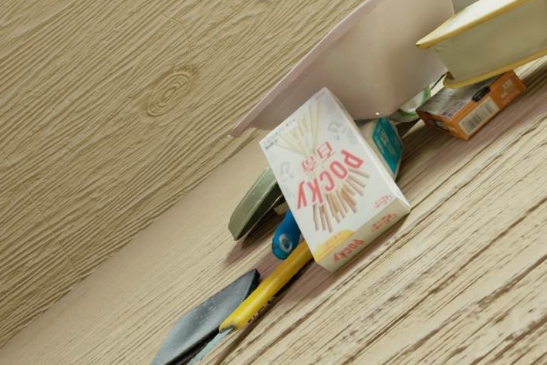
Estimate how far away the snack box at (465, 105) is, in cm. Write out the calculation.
Opposite edges: (437, 130), (511, 70)
Actual size ~ 9.5 cm
Apparent size = sqrt((511 - 437)**2 + (130 - 70)**2) = 95 px
Focal length ~ 710 px
Depth = focal length * actual size / apparent size = 710 * 9.5 / 95 = 71.0 cm
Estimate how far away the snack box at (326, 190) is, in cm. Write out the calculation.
Opposite edges: (282, 121), (370, 242)
Actual size ~ 13.1 cm
Apparent size = sqrt((370 - 282)**2 + (242 - 121)**2) = 150 px
Depth = focal length * actual size / apparent size = 710 * 13.1 / 150 = 62.0 cm
